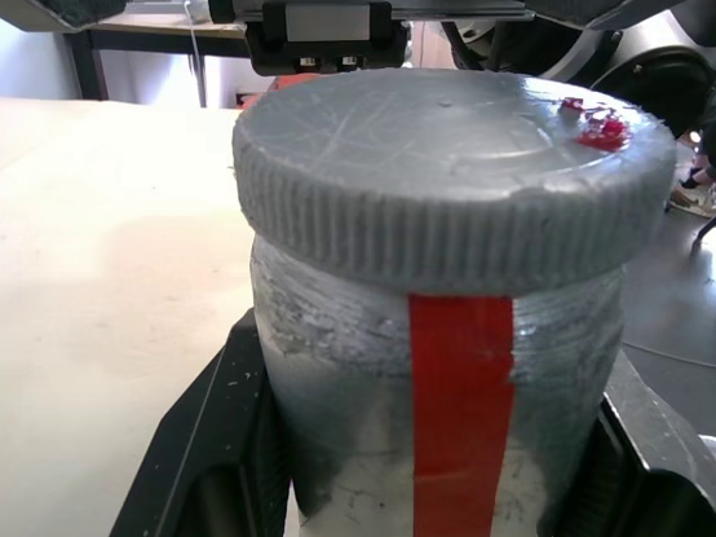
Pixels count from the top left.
[request] Between the jar @ (436, 409) and pixel (675, 26), which is at greater depth?
[reply] Pixel (675, 26).
[request] I'm trying to tell which is farther from the camera, pixel (695, 17) or pixel (30, 467).
[reply] Pixel (695, 17).
[request] Tell me the distance from the camera to pixel (53, 280).
[reply] 30.2 centimetres.
